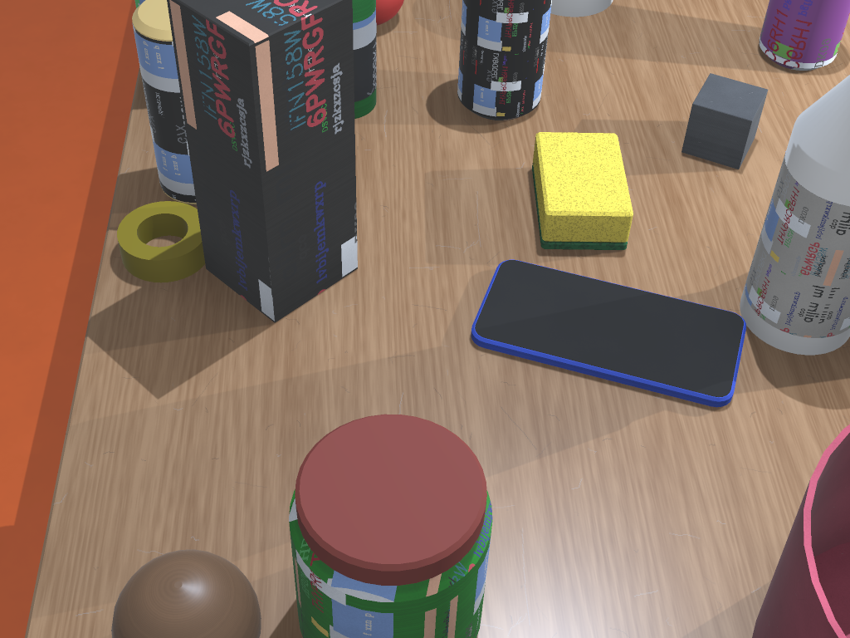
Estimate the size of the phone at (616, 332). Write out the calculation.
True span ≈ 15.7 cm
Edge pixels: (483, 299), (739, 363)
Span in pixels = √((739 - 483)² + (363 - 299)²) = 264 px
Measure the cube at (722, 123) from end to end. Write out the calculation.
True span ≈ 5.9 cm
Edge pixels: (712, 161), (735, 80)
Span in pixels = √((735 - 712)² + (161 - 80)²) = 84 px
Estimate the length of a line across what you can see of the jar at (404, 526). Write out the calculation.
True span ≈ 8.8 cm
Edge pixels: (290, 526), (491, 526)
Span in pixels = 491 - 290 = 201 px
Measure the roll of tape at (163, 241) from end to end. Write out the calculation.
True span ≈ 5.0 cm
Edge pixels: (119, 248), (200, 236)
Span in pixels = √((200 - 119)² + (248 - 236)²) = 82 px
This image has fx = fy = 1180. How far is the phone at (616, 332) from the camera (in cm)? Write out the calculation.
Depth = focal length × true span / span in pixels = 1180 × 15.7 / 264 = 70.2 cm
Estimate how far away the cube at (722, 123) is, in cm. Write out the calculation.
Depth = focal length × true span / span in pixels = 1180 × 5.9 / 84 = 82.9 cm
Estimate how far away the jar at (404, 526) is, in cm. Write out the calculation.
Depth = focal length × true span / span in pixels = 1180 × 8.8 / 201 = 51.7 cm
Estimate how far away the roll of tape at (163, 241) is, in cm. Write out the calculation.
Depth = focal length × true span / span in pixels = 1180 × 5.0 / 82 = 72.0 cm
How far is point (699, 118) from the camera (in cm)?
82.2
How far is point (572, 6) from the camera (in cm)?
96.4
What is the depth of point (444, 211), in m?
0.795
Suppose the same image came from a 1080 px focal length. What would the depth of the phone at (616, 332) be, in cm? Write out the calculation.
Depth = focal length × true span / span in pixels = 1080 × 15.7 / 264 = 64.2 cm
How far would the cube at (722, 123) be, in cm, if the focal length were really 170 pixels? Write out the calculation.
Depth = focal length × true span / span in pixels = 170 × 5.9 / 84 = 11.9 cm
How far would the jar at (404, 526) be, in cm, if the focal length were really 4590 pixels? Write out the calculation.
Depth = focal length × true span / span in pixels = 4590 × 8.8 / 201 = 201.0 cm
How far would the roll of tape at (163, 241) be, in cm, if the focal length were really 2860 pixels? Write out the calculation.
Depth = focal length × true span / span in pixels = 2860 × 5.0 / 82 = 174.4 cm
